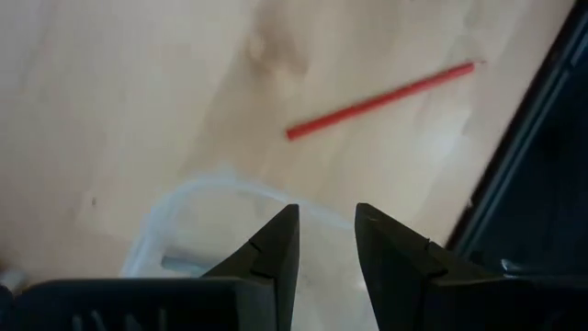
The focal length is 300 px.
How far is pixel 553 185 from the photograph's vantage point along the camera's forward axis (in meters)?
0.286

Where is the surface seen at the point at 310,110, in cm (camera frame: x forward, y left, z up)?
(20.7, -1.0, 4.0)

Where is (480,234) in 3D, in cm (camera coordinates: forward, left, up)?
(27.4, -17.1, -6.1)

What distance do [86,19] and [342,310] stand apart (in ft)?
0.888

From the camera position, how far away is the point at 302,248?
0.753 ft

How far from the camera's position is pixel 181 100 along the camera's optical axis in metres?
0.183

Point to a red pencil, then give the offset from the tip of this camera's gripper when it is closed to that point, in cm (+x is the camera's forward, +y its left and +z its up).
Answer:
(381, 99), offset (11.0, -5.3, 7.0)

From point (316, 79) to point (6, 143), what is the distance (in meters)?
0.185

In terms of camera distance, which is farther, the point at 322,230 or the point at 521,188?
the point at 521,188

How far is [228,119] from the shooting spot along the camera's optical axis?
193 mm

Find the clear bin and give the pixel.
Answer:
(185,197)

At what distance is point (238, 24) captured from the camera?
183mm

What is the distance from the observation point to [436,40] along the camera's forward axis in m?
0.222

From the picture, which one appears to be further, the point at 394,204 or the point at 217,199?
the point at 394,204

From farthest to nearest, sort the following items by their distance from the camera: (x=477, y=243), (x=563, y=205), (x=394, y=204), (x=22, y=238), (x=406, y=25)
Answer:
(x=563, y=205) → (x=477, y=243) → (x=394, y=204) → (x=406, y=25) → (x=22, y=238)

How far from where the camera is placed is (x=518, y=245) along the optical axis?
290 millimetres

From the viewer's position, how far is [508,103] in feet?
0.831

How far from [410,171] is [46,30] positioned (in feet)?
0.828

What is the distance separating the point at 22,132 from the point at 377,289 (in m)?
0.201
